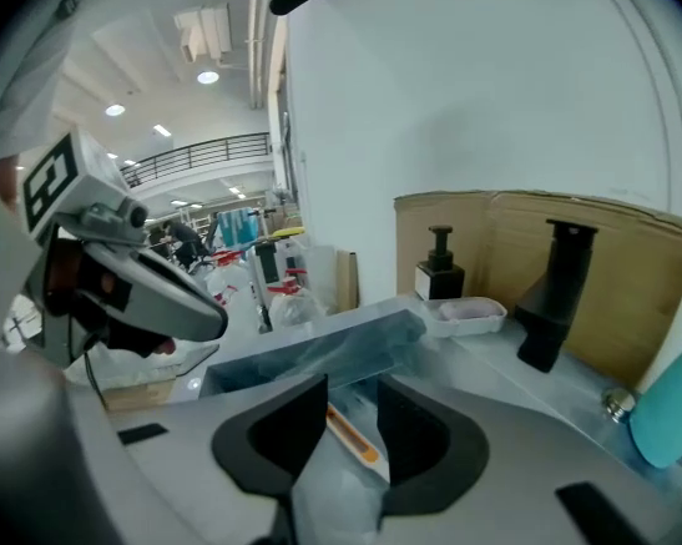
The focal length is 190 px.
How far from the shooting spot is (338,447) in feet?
0.663

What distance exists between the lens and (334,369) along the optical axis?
30.0 cm

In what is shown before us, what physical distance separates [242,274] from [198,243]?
2.825 metres

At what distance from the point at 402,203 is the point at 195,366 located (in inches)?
22.63

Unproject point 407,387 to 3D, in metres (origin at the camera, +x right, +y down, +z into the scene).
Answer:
(0.032, 0.056, 0.079)

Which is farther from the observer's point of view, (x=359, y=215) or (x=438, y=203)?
(x=359, y=215)

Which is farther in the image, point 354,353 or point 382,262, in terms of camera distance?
point 382,262

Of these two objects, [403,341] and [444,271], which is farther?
[403,341]

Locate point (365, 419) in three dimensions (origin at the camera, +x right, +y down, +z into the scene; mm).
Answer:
(36, 229, 244)

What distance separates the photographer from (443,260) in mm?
292

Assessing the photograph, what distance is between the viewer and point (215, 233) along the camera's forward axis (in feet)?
10.736

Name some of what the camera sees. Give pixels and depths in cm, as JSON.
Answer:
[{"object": "orange handle", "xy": [352, 435], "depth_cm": 20.6}]

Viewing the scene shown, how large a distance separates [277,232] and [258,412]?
87.98 inches

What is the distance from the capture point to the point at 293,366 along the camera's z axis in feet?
0.883

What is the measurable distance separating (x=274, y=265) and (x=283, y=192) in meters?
3.572

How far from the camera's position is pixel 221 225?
196.3cm

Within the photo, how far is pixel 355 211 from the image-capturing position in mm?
812

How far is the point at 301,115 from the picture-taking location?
4.687 feet
